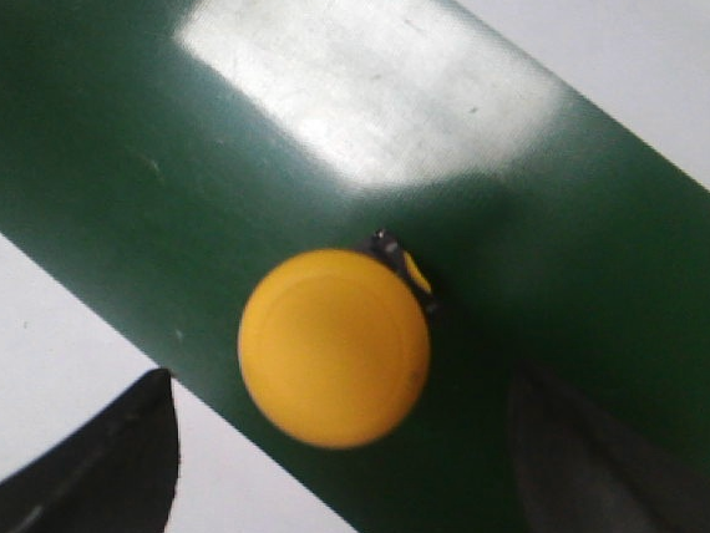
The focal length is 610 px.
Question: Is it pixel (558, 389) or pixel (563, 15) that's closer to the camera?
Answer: pixel (558, 389)

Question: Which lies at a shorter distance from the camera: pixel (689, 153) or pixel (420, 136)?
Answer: pixel (420, 136)

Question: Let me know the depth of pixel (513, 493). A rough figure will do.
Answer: about 20 centimeters

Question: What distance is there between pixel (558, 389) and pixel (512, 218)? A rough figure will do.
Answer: about 9 centimeters

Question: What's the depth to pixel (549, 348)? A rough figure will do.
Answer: about 19 centimeters

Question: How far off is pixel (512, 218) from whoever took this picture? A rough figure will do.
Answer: about 19 centimeters

